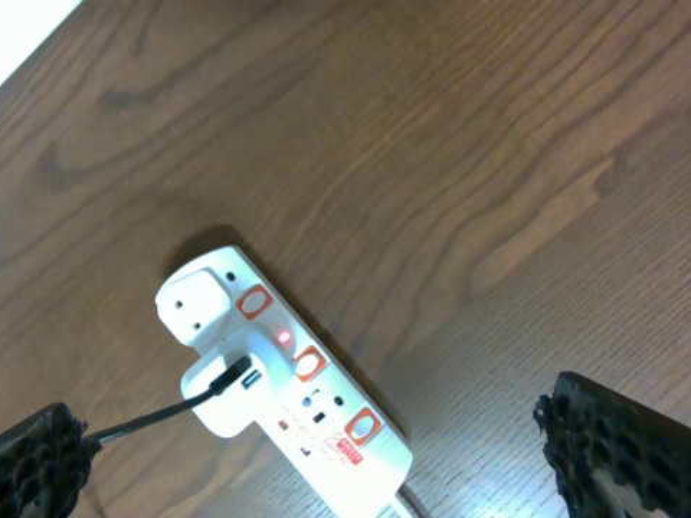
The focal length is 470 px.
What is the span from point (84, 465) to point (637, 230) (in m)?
0.34

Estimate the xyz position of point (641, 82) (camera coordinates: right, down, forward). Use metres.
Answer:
(0.192, -0.116, 0.325)

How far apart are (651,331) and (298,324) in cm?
23.3

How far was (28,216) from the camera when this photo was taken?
341 mm

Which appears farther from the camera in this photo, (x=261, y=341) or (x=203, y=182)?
(x=203, y=182)

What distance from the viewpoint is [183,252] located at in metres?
0.34

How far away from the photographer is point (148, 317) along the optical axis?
13.39 inches

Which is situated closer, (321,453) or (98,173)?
(321,453)

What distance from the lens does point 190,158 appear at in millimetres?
336

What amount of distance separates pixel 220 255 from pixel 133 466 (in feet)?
0.61

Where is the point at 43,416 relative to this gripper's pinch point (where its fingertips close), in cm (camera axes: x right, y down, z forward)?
(-4.4, -0.6, -1.5)

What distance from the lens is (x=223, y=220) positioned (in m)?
0.34

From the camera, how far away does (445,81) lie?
0.33 metres

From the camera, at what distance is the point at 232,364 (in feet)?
0.90

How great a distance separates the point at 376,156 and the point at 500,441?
8.46 inches

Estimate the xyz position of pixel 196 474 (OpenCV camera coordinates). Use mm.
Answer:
(-112, 162, 342)

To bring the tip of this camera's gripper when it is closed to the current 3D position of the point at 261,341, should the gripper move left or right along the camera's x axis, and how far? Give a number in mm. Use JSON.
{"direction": "left", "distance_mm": 42}

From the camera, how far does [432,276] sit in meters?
0.33

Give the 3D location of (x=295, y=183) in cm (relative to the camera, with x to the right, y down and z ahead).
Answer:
(-3.6, -5.5, 33.5)

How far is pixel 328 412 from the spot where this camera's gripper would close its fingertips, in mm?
224

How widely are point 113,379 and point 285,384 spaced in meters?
0.15

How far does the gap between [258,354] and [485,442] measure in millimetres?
174

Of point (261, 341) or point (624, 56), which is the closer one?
point (261, 341)

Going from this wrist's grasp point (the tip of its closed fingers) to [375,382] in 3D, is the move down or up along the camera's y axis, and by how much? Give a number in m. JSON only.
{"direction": "down", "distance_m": 0.053}

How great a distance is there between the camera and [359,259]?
33.5 cm
